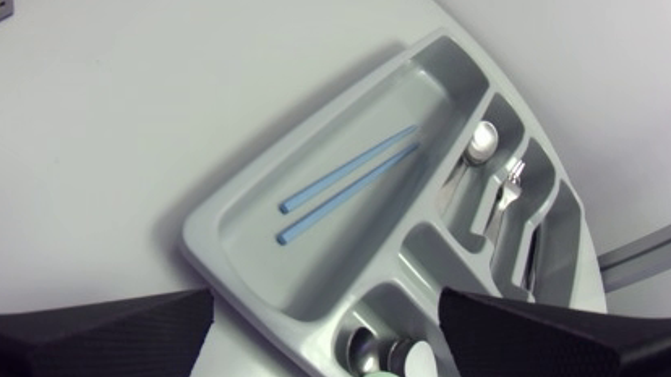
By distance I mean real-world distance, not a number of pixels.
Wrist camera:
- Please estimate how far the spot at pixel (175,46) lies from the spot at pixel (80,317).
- Roughly 9.7 in.
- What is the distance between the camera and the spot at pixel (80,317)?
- Roughly 2.0 in.
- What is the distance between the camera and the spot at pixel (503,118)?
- Roughly 15.3 in.
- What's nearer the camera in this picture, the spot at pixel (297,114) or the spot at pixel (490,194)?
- The spot at pixel (297,114).
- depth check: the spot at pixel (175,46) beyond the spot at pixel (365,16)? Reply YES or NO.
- NO.
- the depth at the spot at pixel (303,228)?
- Roughly 9.0 in.
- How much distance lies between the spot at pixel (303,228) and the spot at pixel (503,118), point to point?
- Roughly 11.3 in.
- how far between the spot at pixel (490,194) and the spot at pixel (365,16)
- Roughly 9.9 in.
